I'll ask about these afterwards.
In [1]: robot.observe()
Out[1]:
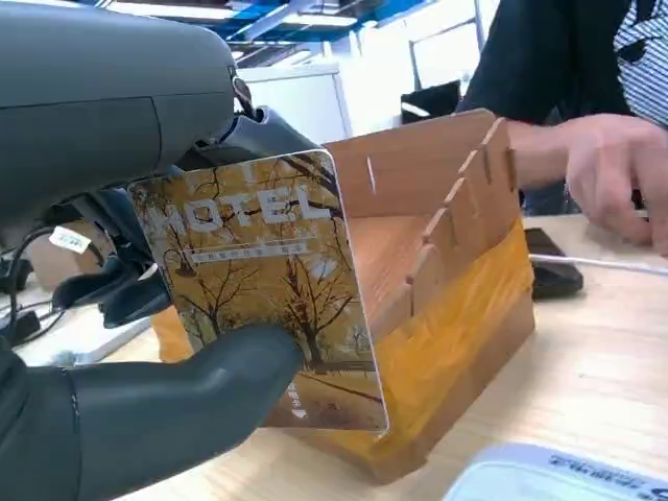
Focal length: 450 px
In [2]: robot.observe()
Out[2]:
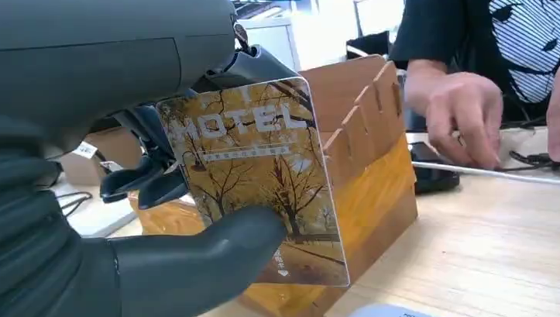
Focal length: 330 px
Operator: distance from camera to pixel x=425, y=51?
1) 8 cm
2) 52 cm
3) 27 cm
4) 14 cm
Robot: 2)
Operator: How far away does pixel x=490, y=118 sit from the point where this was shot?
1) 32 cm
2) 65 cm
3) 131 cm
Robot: 1)
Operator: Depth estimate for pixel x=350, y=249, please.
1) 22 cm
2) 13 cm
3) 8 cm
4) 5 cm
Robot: 1)
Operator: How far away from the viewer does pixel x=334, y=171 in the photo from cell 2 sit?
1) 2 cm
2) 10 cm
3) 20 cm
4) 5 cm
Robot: 3)
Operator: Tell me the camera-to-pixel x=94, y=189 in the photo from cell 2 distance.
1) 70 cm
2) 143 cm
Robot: 1)
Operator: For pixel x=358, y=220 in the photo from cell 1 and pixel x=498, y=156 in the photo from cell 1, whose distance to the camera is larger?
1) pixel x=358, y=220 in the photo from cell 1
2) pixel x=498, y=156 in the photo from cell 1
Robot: 1)
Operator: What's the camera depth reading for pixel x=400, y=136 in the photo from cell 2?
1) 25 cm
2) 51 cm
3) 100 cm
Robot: 1)
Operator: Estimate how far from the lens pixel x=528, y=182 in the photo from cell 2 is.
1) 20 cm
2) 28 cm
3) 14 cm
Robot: 2)
